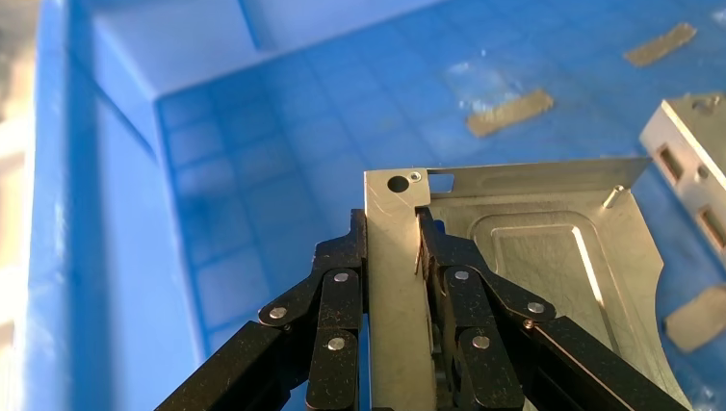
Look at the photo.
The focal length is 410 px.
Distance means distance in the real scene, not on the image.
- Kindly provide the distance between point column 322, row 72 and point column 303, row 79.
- I'd say 1.4 centimetres.
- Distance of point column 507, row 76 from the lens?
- The camera is 26.9 centimetres from point column 507, row 76.
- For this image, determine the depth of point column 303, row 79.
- Estimated at 28.9 centimetres.
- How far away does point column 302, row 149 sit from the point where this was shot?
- Close to 25.4 centimetres.
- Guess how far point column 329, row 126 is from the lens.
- 26.2 centimetres.
